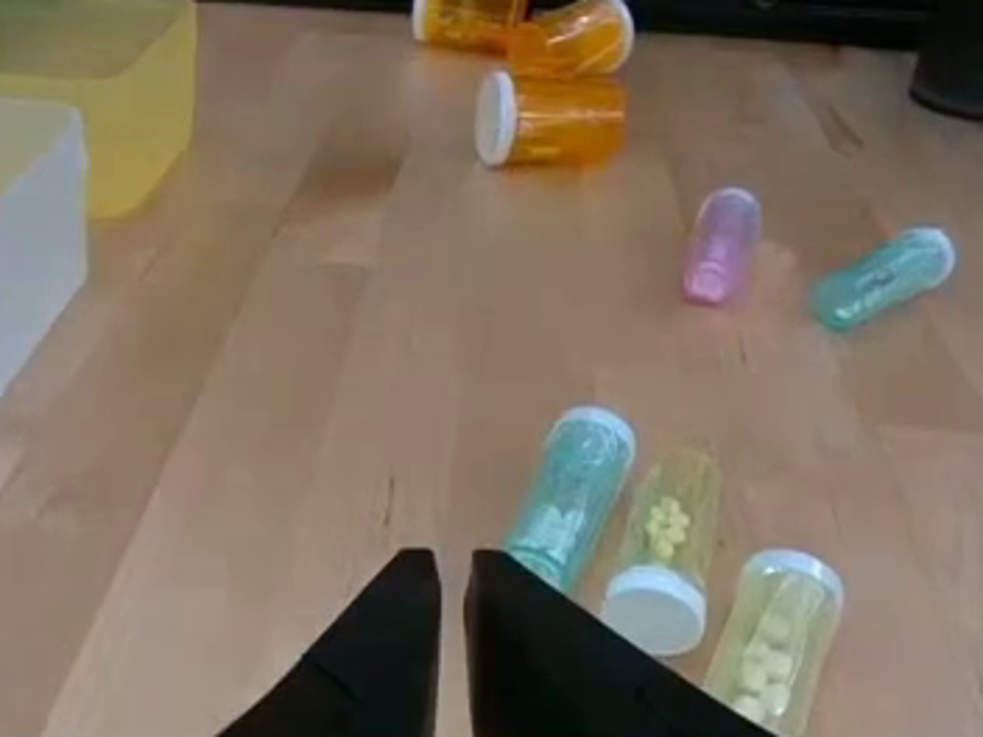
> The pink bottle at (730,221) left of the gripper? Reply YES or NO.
NO.
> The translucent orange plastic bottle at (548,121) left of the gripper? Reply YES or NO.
NO.
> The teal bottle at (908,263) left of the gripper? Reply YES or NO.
NO.
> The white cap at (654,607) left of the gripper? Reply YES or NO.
NO.
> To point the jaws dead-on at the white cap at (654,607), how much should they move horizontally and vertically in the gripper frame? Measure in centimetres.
6.6 centimetres right, 6.9 centimetres down.
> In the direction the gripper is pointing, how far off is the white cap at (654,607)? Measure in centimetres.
Approx. 11.4 centimetres.
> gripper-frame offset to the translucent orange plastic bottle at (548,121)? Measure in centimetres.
8.2 centimetres right, 5.0 centimetres up, 39.9 centimetres forward.
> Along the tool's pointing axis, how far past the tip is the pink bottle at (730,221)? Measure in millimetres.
Approx. 307 millimetres.
